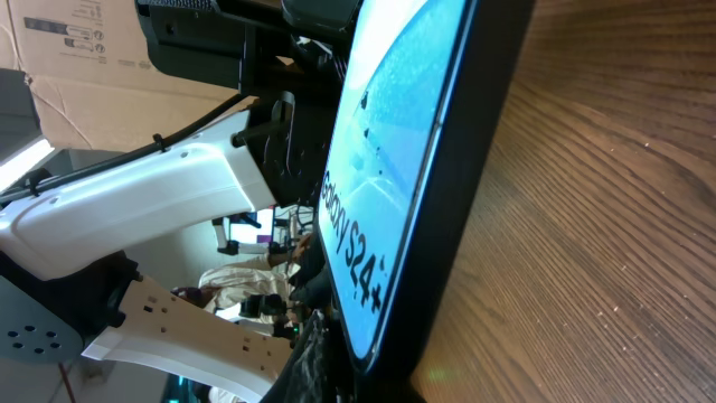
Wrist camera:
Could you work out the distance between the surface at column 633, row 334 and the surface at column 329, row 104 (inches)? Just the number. 8.1
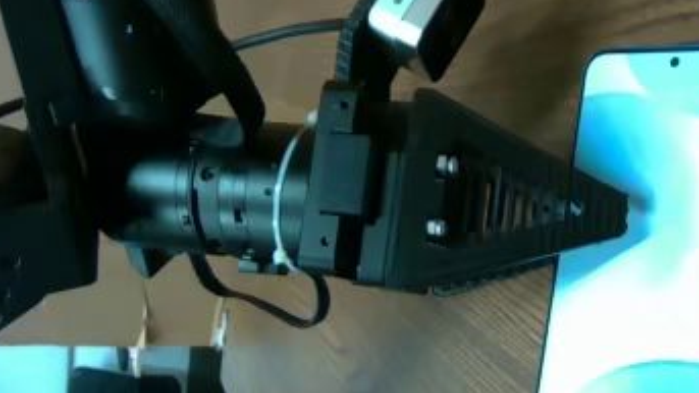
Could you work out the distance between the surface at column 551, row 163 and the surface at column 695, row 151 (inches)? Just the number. 1.9
